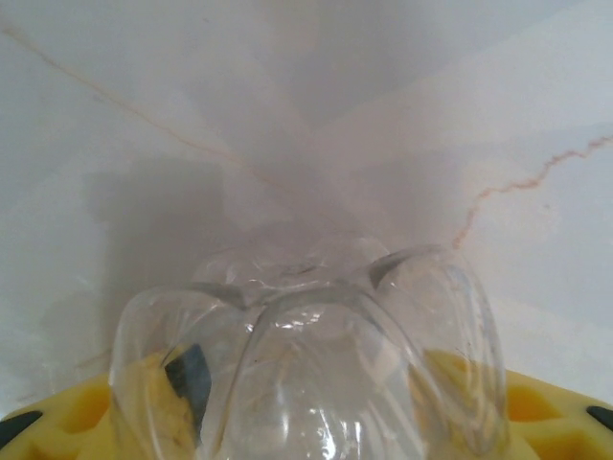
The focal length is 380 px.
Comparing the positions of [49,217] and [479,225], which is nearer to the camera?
[49,217]

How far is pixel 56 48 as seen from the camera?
0.079 meters

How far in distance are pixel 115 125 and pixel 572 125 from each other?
0.146m

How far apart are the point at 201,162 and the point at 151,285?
31 millimetres

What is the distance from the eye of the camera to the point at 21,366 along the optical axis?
81 millimetres

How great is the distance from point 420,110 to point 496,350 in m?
0.083

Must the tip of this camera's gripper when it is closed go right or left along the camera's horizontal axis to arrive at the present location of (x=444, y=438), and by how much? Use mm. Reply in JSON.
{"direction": "right", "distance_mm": 19}

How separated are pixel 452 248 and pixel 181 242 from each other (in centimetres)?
8.1

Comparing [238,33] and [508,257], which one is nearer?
[238,33]

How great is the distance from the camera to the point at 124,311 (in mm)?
87

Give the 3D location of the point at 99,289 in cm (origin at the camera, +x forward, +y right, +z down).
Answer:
(8.5, -4.7, 1.4)

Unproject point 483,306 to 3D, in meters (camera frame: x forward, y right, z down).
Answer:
(0.124, 0.058, 0.025)

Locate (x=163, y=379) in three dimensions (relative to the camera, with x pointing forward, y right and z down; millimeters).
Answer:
(70, -27, 28)

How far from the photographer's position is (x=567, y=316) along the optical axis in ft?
0.454

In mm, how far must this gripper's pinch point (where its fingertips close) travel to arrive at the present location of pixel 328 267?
26

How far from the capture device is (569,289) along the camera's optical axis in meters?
0.138

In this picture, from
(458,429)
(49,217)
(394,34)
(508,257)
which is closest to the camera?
(458,429)

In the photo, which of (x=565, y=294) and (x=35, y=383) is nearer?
(x=35, y=383)

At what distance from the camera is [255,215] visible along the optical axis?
0.096 meters

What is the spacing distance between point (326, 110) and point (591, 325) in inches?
5.20

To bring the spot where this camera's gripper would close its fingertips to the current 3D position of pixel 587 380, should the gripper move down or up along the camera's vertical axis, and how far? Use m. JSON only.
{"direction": "down", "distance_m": 0.024}

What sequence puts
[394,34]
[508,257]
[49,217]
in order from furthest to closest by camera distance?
[508,257] > [394,34] > [49,217]

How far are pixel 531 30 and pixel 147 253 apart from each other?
0.449 feet

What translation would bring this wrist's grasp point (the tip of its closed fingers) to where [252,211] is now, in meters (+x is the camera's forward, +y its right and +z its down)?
(0.002, -0.015, -0.039)

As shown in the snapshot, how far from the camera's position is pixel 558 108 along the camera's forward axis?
13.0cm

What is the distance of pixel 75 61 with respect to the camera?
0.080 meters

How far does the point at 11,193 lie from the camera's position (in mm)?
78
